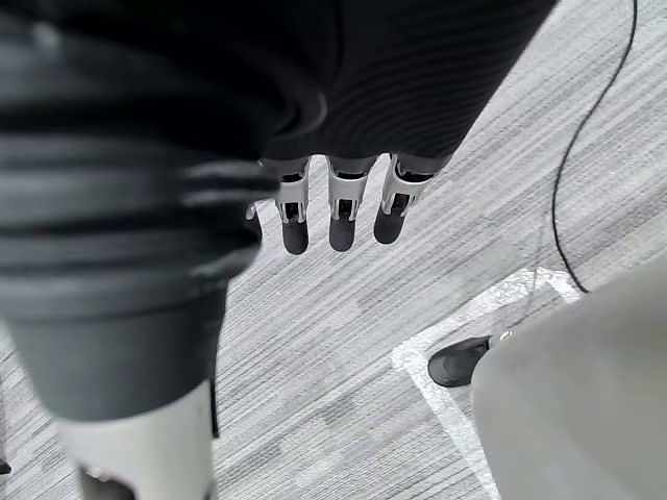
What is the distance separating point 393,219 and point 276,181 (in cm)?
10.5

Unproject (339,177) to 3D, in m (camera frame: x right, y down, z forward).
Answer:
(0.007, -0.038, 0.138)

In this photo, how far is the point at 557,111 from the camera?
1.761 ft

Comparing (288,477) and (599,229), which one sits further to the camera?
(288,477)

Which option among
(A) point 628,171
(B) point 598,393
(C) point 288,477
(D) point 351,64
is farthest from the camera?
(C) point 288,477

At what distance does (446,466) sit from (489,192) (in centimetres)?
46.9

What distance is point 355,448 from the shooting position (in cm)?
56.9

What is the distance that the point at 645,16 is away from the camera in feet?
1.640

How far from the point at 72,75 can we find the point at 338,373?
0.611 meters

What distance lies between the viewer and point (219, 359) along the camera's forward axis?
2.327 ft

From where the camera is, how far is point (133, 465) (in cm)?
5.3

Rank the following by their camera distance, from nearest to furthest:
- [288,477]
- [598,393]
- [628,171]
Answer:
1. [598,393]
2. [628,171]
3. [288,477]

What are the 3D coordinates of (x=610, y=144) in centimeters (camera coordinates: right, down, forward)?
(46.8, -19.5, 50.4)

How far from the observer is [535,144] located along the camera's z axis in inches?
21.30

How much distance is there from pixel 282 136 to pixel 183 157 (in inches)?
0.92

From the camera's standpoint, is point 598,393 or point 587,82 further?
point 587,82

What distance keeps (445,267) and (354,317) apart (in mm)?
189

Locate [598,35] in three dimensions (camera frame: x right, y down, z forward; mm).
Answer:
(476, -395, 525)

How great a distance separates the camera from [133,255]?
45 millimetres

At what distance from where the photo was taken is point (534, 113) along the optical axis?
549 millimetres

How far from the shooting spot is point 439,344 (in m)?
0.543

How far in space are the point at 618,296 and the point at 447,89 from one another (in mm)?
191
